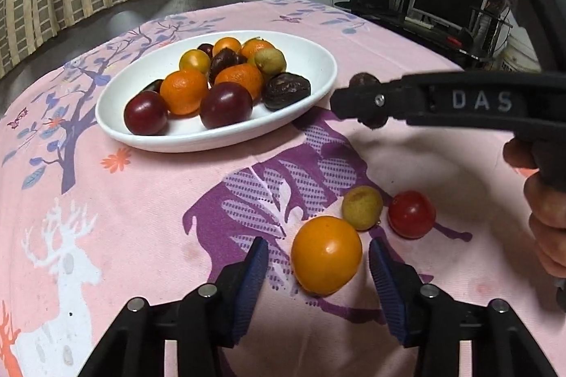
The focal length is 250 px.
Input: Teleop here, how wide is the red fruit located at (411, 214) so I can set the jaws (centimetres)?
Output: 2.8 cm
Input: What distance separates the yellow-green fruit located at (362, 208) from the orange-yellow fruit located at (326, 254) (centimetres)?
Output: 4.3 cm
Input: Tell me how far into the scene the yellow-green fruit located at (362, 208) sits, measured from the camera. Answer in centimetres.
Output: 13.8 cm
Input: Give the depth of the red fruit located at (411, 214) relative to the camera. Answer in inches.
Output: 5.3 in
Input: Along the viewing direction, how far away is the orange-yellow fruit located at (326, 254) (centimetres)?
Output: 10.5 cm
